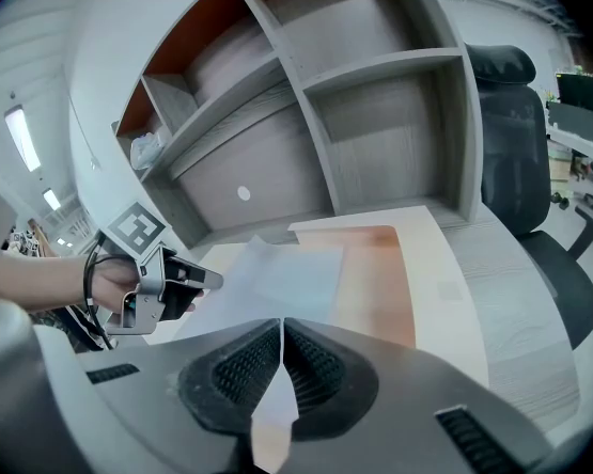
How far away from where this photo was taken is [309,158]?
377mm

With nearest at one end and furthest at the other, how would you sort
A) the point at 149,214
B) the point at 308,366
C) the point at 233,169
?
the point at 308,366
the point at 149,214
the point at 233,169

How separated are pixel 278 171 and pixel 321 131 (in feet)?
0.66

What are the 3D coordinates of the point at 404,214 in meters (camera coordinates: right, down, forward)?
(0.162, -0.035, 0.218)

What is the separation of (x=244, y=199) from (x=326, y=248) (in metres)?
0.34

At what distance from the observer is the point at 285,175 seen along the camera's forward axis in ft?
1.39

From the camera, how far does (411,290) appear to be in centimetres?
12.6

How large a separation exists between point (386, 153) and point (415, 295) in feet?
1.05

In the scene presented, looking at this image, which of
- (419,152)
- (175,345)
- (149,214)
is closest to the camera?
(175,345)

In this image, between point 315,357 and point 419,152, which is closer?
point 315,357

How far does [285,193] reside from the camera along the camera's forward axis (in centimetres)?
45.9

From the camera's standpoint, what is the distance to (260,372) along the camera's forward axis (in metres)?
0.08

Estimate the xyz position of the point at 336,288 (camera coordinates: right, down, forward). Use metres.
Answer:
(0.059, 0.077, 0.231)

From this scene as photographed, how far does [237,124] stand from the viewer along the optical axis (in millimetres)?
349

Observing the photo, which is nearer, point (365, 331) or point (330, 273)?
point (365, 331)

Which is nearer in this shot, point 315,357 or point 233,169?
point 315,357

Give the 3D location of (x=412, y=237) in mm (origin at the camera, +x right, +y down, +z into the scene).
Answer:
(142, 0, 175)

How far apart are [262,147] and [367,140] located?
25.9 centimetres

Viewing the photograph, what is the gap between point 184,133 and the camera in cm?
29.0

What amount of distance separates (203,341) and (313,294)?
18.8cm

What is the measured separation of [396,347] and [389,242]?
22.2 centimetres

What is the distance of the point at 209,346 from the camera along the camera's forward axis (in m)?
0.06

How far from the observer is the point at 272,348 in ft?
0.31
